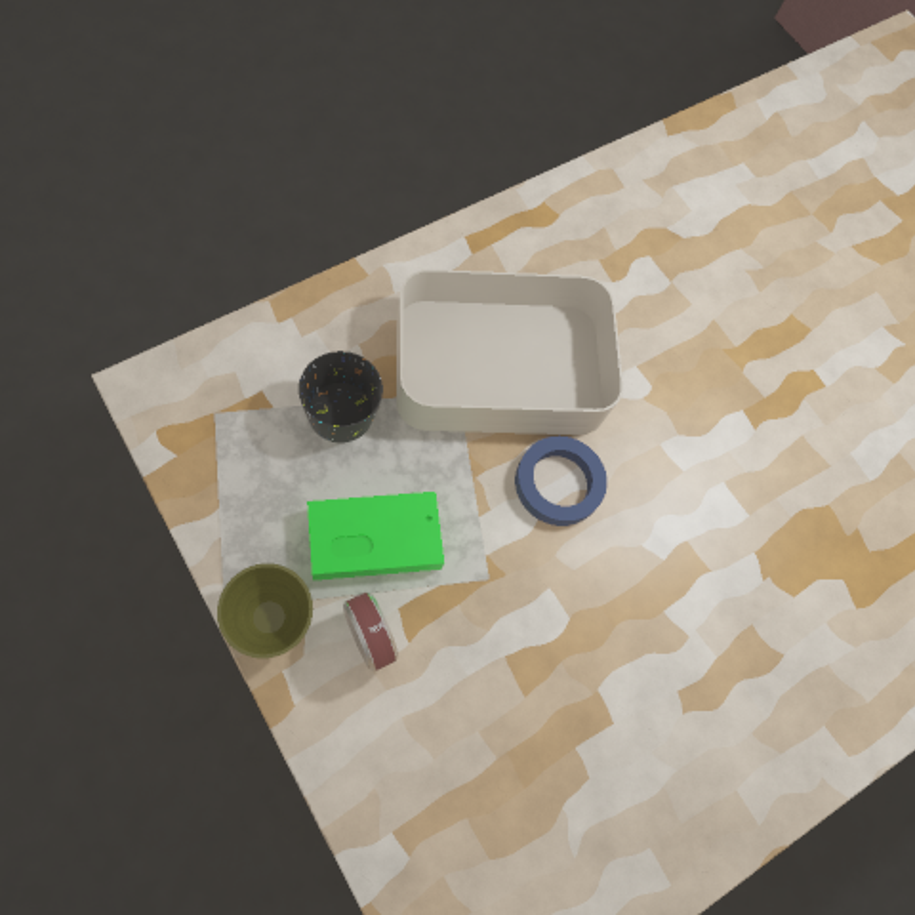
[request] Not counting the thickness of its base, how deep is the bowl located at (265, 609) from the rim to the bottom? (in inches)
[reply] Around 2 inches.
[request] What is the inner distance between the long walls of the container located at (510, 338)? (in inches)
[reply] Around 8 inches.
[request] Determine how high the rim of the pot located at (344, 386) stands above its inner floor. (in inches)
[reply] Around 3 inches.
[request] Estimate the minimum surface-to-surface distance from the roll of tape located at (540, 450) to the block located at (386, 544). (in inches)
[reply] Around 4 inches.
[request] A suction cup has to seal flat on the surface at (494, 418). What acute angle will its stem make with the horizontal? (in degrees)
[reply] Around 1 degree.
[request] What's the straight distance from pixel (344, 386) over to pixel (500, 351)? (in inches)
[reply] Around 9 inches.
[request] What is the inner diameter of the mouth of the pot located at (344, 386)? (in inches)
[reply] Around 4 inches.
